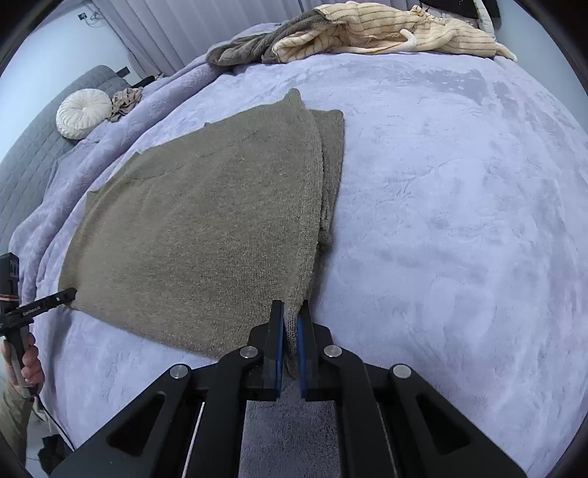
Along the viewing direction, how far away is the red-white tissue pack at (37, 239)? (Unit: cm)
I can't spot any red-white tissue pack.
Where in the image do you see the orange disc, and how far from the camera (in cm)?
No orange disc in view, so I can't say.
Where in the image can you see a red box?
I don't see any red box in this image.
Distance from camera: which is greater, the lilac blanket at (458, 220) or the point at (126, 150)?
The point at (126, 150)
